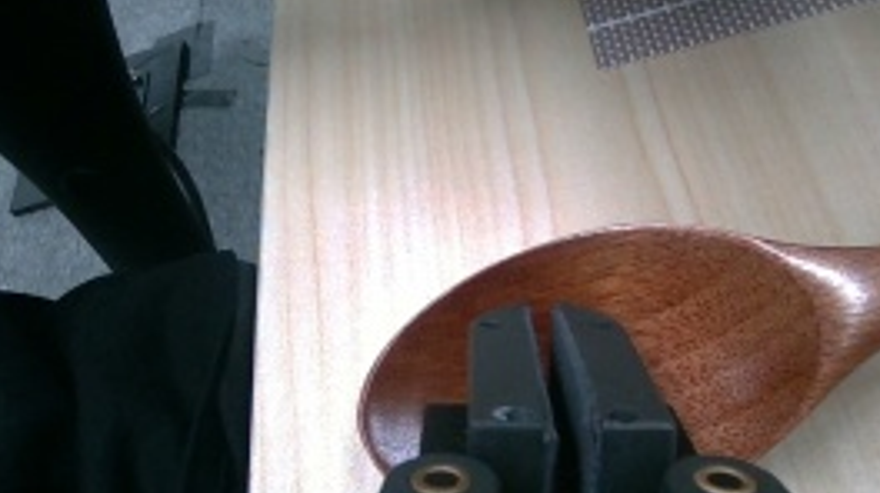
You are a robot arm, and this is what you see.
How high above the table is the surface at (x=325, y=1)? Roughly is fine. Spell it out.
Zero centimetres
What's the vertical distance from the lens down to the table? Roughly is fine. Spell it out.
Eleven centimetres
